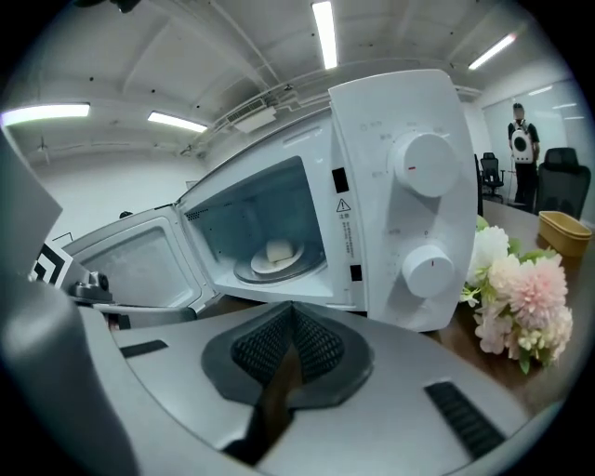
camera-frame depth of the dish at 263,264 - 30.4 centimeters.
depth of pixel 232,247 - 38.3 centimeters.
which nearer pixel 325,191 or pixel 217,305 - Pixel 325,191.
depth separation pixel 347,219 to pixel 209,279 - 16.1 centimeters.
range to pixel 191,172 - 330.4 centimeters.
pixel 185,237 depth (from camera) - 26.2 centimeters.
